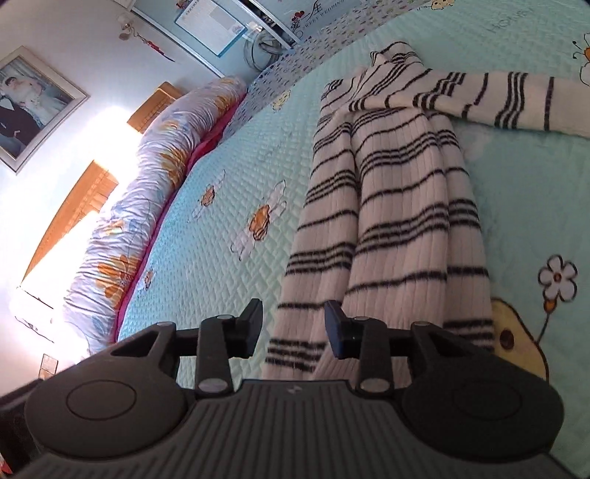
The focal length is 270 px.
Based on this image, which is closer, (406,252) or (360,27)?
(406,252)

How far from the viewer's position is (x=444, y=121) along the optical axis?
0.22 meters

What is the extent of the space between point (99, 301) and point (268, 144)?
700 millimetres

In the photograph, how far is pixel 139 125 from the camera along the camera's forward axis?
1.36 m

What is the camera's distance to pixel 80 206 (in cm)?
103.3

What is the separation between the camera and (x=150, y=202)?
3.007 feet

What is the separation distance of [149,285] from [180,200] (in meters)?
0.36

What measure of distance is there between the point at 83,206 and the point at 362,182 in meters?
1.36

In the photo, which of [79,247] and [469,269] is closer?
[469,269]

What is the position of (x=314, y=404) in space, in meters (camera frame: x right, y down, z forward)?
(0.004, 0.036, 0.053)

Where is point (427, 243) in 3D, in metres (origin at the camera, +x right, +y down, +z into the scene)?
(0.082, 0.002, 0.159)

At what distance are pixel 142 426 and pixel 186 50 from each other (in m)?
2.85

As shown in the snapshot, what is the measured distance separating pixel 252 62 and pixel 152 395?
8.777 ft

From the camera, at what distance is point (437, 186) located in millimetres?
177

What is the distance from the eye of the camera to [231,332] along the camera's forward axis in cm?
8.8

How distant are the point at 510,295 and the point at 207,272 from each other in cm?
47.9

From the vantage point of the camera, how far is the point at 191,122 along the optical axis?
44.16 inches

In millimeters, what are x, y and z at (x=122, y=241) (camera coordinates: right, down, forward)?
(-600, 4, 811)

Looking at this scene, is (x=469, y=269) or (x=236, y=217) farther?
(x=236, y=217)

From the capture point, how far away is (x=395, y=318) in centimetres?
15.4

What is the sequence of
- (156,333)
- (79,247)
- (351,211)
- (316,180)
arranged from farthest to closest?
(79,247) > (316,180) > (351,211) > (156,333)

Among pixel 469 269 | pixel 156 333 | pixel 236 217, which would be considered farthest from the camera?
pixel 236 217

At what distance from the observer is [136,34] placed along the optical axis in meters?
1.55
